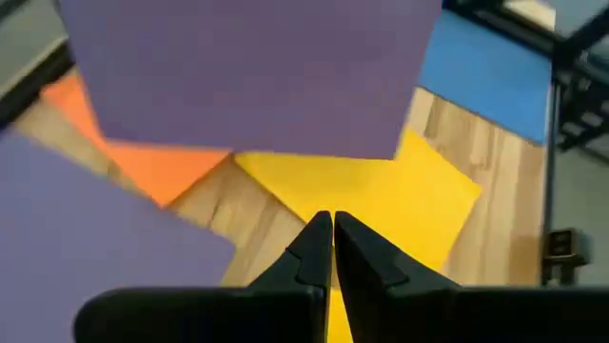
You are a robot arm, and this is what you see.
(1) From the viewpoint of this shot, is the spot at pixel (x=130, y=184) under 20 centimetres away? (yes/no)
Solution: no
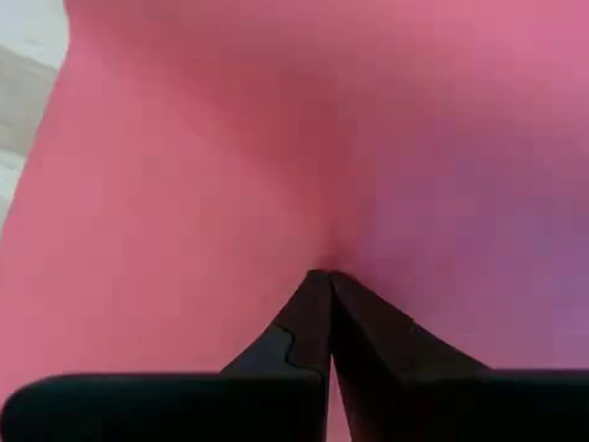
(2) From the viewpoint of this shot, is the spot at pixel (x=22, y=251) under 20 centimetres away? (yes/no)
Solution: yes
